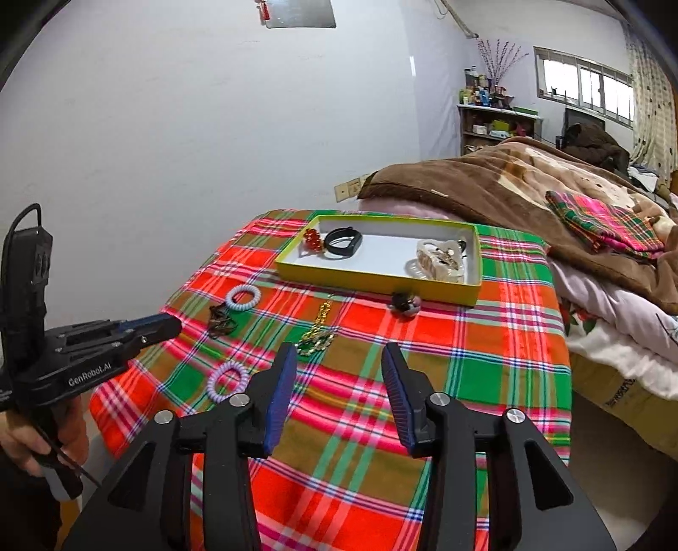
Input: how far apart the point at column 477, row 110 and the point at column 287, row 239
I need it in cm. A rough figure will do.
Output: 230
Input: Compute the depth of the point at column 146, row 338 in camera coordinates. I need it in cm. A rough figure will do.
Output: 15
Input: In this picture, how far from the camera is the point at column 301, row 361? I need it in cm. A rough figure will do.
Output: 27
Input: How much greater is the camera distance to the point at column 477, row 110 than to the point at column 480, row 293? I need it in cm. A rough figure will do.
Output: 138
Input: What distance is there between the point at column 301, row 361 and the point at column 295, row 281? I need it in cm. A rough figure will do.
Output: 14
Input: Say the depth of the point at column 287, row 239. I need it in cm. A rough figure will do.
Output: 48
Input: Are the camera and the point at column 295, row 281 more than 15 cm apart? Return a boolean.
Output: True
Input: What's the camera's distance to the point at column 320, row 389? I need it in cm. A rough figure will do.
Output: 24
